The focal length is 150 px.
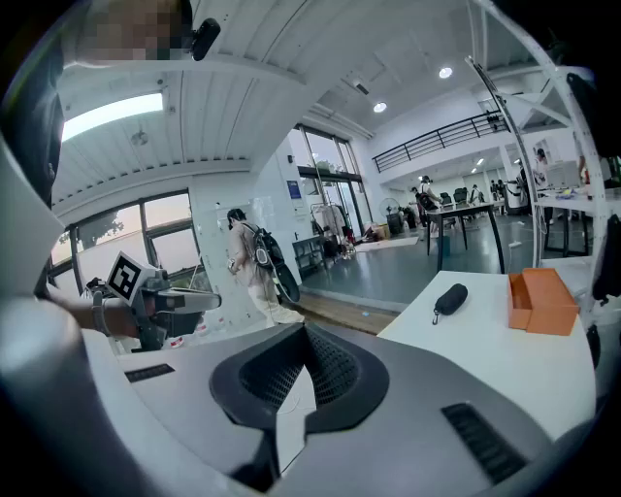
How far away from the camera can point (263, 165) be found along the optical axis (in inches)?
100.28

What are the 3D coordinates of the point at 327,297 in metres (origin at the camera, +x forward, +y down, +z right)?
(2.033, 0.673, 0.291)

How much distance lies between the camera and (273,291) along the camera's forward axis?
64.32 inches

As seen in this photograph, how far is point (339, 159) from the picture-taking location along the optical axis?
476.7 cm

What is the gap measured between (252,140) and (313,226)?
2177mm

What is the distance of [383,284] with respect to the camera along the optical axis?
1.68 metres

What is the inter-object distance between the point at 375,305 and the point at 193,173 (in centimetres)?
337.0

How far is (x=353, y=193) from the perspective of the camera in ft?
16.41

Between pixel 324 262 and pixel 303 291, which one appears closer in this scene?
pixel 303 291

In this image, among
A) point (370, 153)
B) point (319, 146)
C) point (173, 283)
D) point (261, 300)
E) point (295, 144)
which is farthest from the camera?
point (370, 153)

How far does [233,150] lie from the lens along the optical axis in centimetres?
216.0

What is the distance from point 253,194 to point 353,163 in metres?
4.57

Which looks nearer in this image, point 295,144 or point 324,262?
point 324,262

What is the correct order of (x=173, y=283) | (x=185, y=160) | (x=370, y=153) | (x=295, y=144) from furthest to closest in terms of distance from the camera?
(x=370, y=153) > (x=295, y=144) > (x=173, y=283) > (x=185, y=160)

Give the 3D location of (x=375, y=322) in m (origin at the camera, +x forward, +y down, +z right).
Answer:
(1.205, 0.668, 0.637)

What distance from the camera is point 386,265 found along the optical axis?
229.0cm

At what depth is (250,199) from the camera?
2.59m

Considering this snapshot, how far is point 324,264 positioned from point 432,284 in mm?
2660

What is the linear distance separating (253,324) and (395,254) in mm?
2898

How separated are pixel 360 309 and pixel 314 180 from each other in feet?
11.90

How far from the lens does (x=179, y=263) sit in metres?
2.20

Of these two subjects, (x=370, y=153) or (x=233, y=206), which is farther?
(x=370, y=153)

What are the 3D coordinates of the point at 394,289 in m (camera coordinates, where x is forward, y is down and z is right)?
(1.473, 0.439, 0.977)
